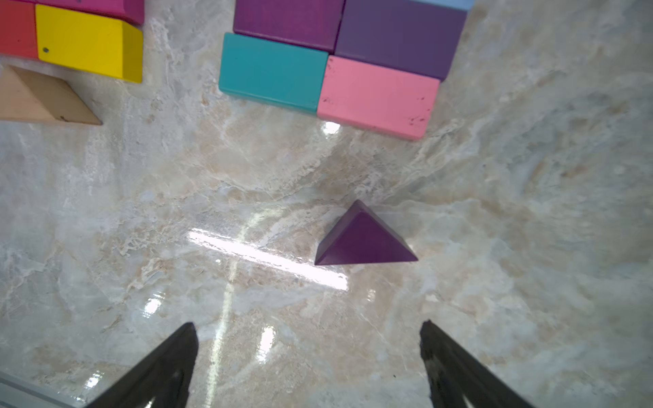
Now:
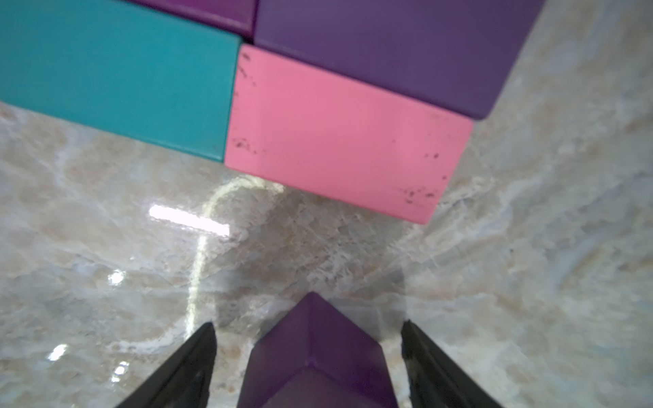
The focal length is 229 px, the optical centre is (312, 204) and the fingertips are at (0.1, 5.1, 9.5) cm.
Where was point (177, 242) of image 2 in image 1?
[279, 170]
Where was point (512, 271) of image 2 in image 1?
[487, 180]
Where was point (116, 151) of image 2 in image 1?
[254, 117]
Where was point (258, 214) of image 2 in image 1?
[327, 149]
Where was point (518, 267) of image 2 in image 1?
[491, 177]
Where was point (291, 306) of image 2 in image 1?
[344, 212]
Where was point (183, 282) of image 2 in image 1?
[279, 197]
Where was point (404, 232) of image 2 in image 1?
[414, 156]
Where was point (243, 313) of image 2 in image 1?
[314, 219]
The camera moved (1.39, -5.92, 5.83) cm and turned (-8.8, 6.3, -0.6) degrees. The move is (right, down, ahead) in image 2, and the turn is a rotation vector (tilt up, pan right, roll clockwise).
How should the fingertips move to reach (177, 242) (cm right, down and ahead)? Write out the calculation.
Same point in image 1: (279, 170)
Lens distortion: small
With the camera's turn undone = (279, 170) rotated by (8.8, -6.3, 0.6) degrees = (252, 131)
Shift in y = 131 - 242 = -111 px
Pixels from centre = 131 - 204 = -73 px
Depth = (focal length * move down - pixels from centre * move ahead) / shift = (229 * (-5.92) - (-73) * 5.83) / (-111) = (-1355.68 - (-425.59)) / (-111) = -930.09 / (-111) = 8.4 cm
Right of the camera = (x - centre x) * depth / focal length = (177 - 312) * 8.4 / 229 = -5.0 cm
Down from the camera = (y - centre y) * depth / focal length = (242 - 204) * 8.4 / 229 = 1.4 cm
Offset = (right, down, depth) - fingertips = (-5.0, 1.4, 8.4) - (0.1, 5.1, 9.5) = (-5.1, -3.7, -1.1) cm
Between the fingers? no
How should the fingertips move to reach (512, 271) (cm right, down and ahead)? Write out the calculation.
Same point in image 1: (487, 180)
Lens distortion: small
With the camera's turn undone = (487, 180) rotated by (8.8, -6.3, 0.6) degrees = (454, 148)
Shift in y = 148 - 271 = -123 px
Pixels from centre = 148 - 204 = -56 px
Depth = (focal length * move down - pixels from centre * move ahead) / shift = (229 * (-5.92) - (-56) * 5.83) / (-123) = (-1355.68 - (-326.48)) / (-123) = -1029.2 / (-123) = 8.4 cm
Right of the camera ≈ 7.4 cm
Down from the camera ≈ 2.3 cm
Offset = (right, down, depth) - fingertips = (7.4, 2.3, 8.4) - (0.1, 5.1, 9.5) = (7.3, -2.8, -1.1) cm
Between the fingers? no
